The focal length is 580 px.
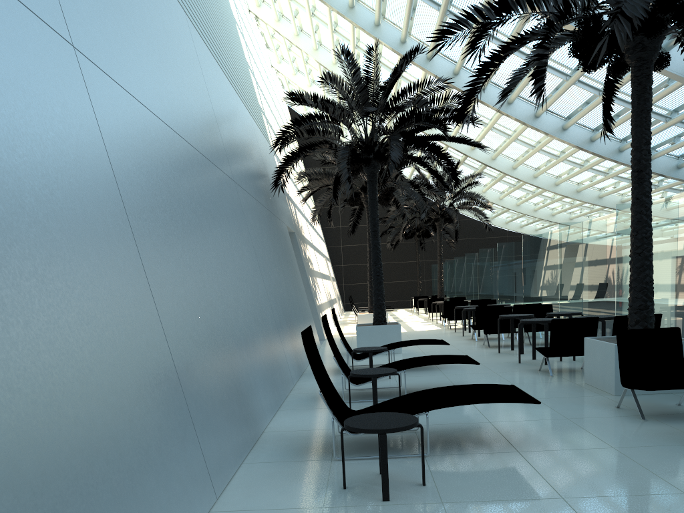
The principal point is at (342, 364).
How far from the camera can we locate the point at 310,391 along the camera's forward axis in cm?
870

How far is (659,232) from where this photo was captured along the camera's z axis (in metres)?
9.30

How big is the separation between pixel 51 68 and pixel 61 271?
1.44 metres

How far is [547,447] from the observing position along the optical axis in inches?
205

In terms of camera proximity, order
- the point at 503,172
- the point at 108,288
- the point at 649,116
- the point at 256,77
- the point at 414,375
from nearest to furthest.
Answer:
the point at 108,288 → the point at 649,116 → the point at 414,375 → the point at 256,77 → the point at 503,172

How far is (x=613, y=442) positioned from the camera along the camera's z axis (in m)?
5.24

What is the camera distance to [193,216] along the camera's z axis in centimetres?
585

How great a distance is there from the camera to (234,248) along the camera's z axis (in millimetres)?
7459

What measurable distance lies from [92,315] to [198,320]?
191 centimetres

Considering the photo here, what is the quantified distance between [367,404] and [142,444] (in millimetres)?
4458

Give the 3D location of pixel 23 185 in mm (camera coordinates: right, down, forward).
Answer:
(-1532, -862, 2797)

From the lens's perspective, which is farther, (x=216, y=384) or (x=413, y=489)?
(x=216, y=384)

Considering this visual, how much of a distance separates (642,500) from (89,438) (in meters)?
3.42

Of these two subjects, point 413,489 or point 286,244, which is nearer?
point 413,489

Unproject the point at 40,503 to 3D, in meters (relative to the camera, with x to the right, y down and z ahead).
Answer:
(-1.18, 0.55, 2.28)

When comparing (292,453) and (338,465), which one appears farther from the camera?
(292,453)

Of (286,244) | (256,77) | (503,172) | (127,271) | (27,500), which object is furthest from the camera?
(503,172)

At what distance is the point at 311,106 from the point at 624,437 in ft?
29.8

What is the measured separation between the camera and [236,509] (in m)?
4.10

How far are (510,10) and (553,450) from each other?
5585mm

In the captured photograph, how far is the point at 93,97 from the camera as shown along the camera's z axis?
4.03 meters

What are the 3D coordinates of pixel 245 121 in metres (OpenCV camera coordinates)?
(-2.05, -5.15, 12.34)

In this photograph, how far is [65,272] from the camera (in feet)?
9.75
